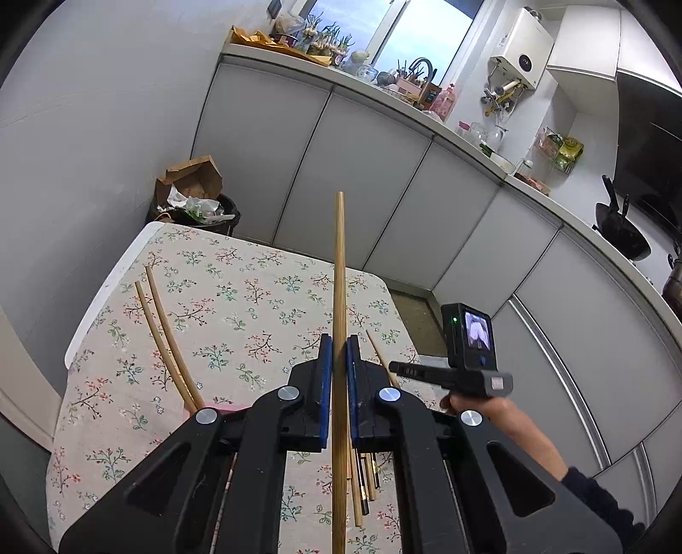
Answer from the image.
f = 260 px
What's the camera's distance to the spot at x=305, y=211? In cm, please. It's roughly 95 cm from the lens.
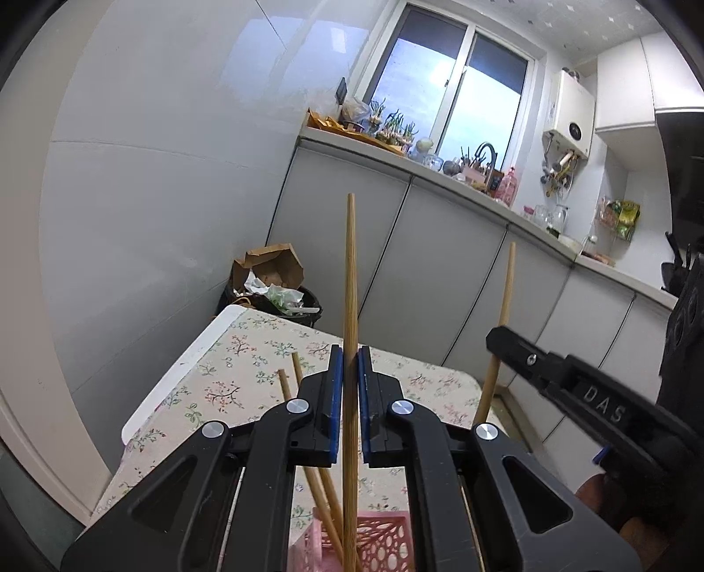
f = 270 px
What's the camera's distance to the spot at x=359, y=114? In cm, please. It's roughly 124 cm from the lens.
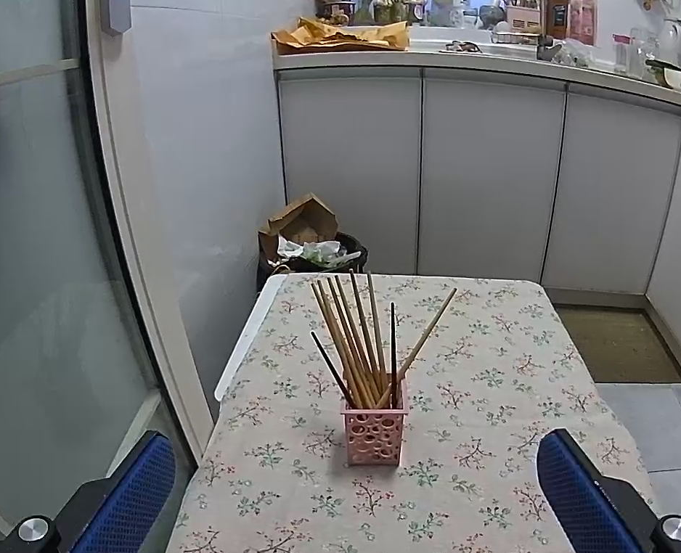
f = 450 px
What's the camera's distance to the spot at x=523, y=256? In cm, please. It's roughly 130 cm from the lens.
